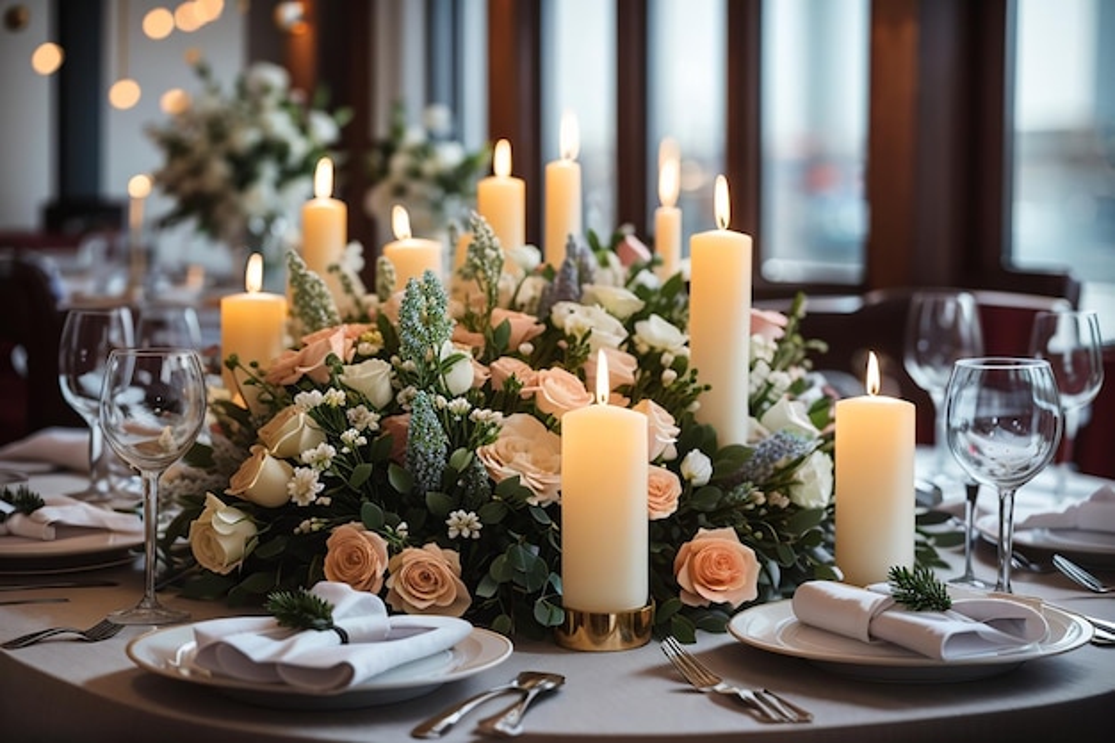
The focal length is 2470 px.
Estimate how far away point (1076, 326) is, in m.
2.415
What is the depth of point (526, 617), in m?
1.911
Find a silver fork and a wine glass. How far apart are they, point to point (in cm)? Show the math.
Silver fork: at (718, 685), depth ≈ 174.5 cm
Wine glass: at (154, 440), depth ≈ 191.3 cm
Offset in the image plane ≈ 45.8 cm
Depth offset = 191.3 - 174.5 = 16.8 cm
Total distance = √(offset in the image plane² + depth offset²) = √(45.8² + 16.8²) = 48.8 cm
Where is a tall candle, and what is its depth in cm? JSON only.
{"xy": [722, 323], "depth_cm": 206.2}
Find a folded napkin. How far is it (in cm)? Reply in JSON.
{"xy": [323, 649], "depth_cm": 169.0}
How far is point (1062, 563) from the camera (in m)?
2.108
